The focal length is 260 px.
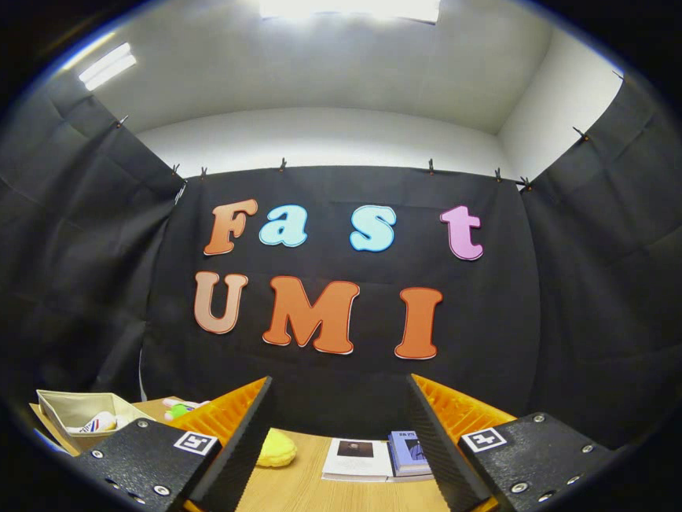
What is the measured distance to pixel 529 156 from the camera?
5.910 ft

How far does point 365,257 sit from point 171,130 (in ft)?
11.098

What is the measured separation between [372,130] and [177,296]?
2306mm

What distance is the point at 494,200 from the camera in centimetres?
119.6

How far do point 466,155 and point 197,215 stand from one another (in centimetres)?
237.3

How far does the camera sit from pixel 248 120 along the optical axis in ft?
7.878

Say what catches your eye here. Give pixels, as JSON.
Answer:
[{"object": "cream fabric storage box", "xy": [68, 410]}]

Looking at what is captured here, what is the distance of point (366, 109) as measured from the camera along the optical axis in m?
2.450

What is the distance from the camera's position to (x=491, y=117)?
2181 mm

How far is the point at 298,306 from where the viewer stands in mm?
1018

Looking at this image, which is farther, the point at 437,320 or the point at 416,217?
the point at 416,217

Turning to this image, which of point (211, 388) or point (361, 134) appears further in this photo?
point (361, 134)

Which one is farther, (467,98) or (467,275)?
(467,98)

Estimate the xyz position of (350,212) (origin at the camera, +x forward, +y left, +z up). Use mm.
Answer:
(1203, -42, 235)

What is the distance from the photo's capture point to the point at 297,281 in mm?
1071

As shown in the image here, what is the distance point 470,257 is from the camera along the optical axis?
3.445ft

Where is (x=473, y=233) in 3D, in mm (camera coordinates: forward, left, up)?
(1108, -625, 133)

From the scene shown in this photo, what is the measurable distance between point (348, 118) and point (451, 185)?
5.674ft
